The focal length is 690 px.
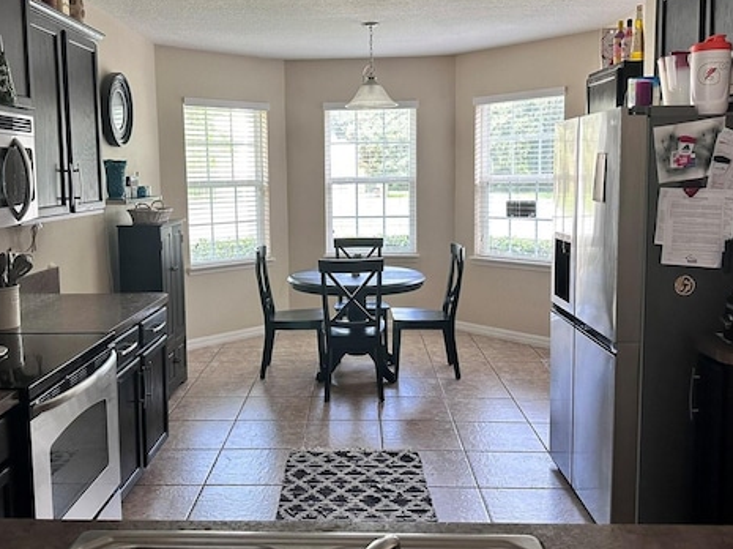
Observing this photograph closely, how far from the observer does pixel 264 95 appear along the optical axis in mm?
6012

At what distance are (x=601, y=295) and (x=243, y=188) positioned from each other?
12.7ft

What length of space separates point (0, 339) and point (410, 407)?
2.53 metres

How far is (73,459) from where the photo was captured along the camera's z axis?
227 centimetres

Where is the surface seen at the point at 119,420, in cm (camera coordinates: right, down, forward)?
(-101, 60, 281)

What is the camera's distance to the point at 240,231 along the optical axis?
236 inches

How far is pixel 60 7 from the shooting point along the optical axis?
2997 mm

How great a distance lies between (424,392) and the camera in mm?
4650

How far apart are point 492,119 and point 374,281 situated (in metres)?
2.04

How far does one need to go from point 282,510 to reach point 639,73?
2.74 meters

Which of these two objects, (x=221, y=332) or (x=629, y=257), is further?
(x=221, y=332)

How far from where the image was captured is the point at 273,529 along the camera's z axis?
1211 mm

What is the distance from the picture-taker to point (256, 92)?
5945 millimetres

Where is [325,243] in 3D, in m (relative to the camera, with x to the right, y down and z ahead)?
(-0.38, -0.29, 6.37)

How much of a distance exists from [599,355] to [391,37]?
10.8 ft

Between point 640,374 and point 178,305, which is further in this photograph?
point 178,305

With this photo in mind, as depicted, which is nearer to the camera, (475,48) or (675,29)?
(675,29)

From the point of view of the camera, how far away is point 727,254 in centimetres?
251

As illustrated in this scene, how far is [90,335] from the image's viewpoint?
2556 mm

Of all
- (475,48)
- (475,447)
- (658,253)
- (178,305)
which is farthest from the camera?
(475,48)

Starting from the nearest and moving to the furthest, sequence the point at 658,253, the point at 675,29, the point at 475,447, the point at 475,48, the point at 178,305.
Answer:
the point at 658,253 → the point at 675,29 → the point at 475,447 → the point at 178,305 → the point at 475,48

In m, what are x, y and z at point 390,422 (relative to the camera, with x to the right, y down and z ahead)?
(0.13, 0.85, 4.11)

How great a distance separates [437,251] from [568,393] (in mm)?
3239
